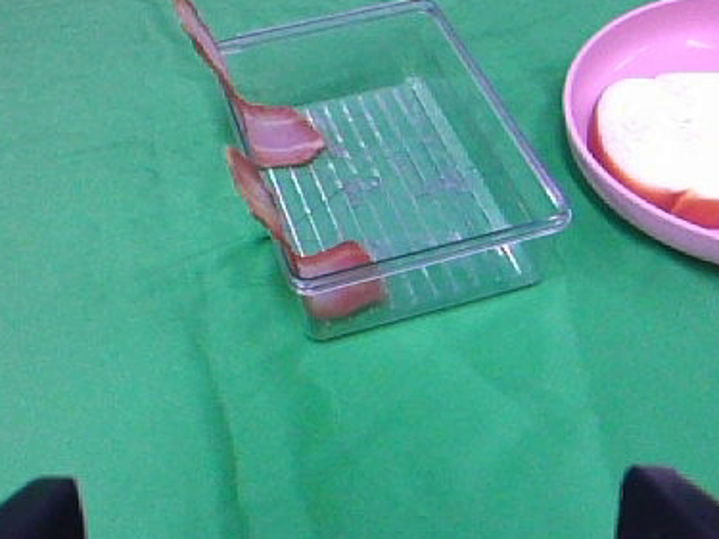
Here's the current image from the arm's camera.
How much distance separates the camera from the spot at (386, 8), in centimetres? Somewhere near 54.7 centimetres.
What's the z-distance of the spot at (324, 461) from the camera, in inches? Approximately 15.9 inches.
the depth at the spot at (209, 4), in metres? I'd say 0.634 metres.
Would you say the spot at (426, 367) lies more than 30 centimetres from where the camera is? yep
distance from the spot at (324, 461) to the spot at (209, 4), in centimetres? It comes to 35.7 centimetres.
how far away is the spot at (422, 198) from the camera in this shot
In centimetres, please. Roughly 50.8 centimetres.
